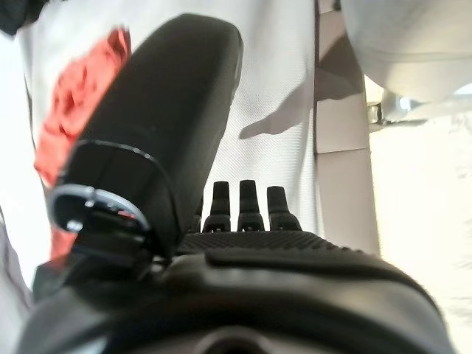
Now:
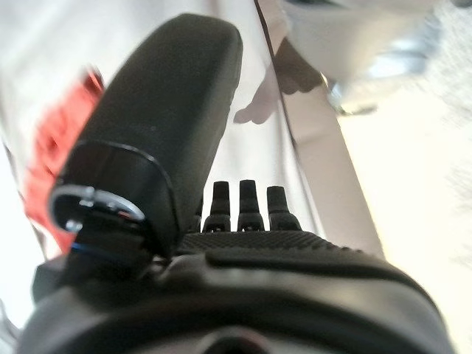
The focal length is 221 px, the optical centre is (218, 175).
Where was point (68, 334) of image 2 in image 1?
on the gripper
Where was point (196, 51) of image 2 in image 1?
on the gripper
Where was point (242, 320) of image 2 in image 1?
on the gripper
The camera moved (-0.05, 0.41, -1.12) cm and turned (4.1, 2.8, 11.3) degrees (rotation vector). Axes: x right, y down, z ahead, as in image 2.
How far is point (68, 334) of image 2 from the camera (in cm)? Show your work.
Same point in image 1: it moves with the camera, so can't triangulate
Depth: about 4.3 cm
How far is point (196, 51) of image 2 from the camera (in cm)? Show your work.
Same point in image 1: it moves with the camera, so can't triangulate
Depth: about 7.0 cm
